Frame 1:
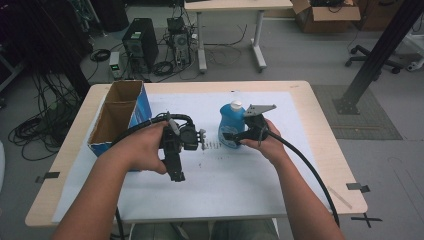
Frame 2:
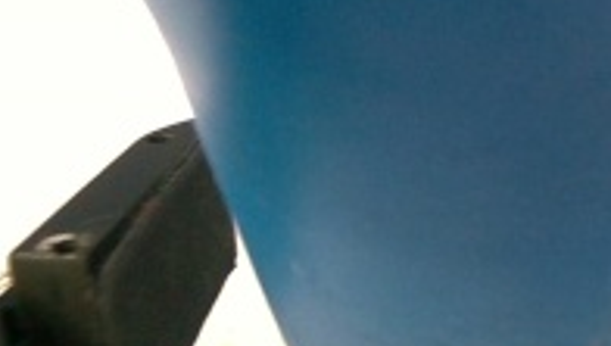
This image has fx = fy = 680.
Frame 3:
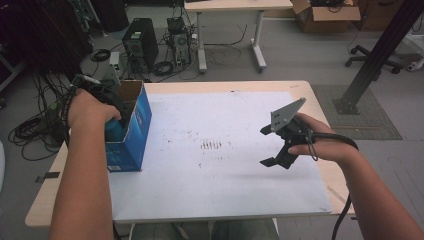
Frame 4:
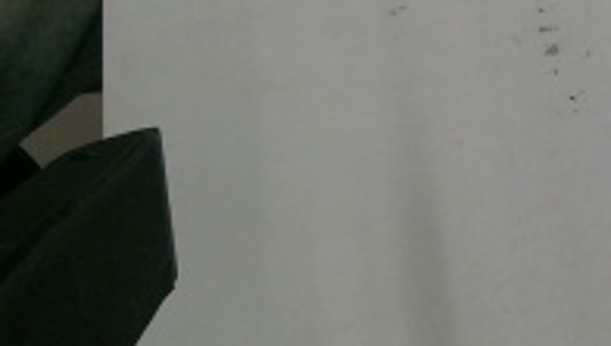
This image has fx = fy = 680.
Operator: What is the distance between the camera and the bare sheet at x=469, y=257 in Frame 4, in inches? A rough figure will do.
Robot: 10 inches
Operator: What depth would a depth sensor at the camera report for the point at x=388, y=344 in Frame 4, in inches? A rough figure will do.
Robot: 10 inches
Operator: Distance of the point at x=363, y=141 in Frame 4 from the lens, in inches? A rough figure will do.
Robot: 11 inches
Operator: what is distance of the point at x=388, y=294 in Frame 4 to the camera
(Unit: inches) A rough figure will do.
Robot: 10 inches
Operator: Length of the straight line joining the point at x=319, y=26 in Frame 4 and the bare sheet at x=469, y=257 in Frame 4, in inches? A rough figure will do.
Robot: 4 inches
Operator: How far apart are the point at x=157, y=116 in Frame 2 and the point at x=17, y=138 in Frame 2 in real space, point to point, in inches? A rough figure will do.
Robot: 2 inches
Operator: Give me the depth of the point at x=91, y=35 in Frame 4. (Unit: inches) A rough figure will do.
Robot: 19 inches
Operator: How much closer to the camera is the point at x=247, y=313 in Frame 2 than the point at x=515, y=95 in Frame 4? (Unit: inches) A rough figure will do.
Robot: 3 inches
